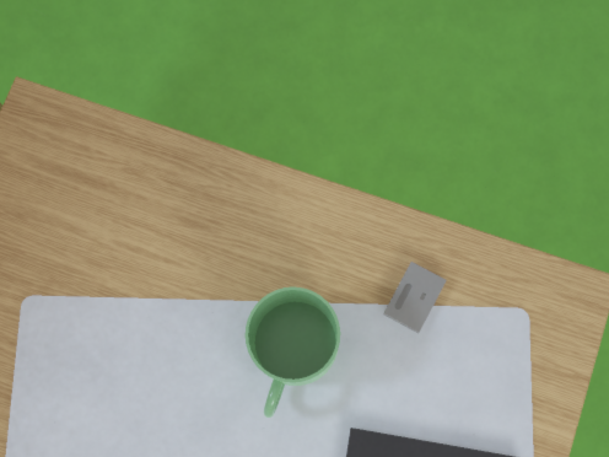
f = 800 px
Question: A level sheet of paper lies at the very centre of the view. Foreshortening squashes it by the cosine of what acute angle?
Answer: Roughly 13 degrees

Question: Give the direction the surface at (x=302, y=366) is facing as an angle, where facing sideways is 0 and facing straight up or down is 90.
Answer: Roughly 90 degrees

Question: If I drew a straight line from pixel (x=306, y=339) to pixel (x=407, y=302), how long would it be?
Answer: Roughly 11.3 cm

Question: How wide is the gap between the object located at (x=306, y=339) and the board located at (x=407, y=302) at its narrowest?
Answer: Roughly 5.2 cm

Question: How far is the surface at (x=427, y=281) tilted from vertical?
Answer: Roughly 90 degrees

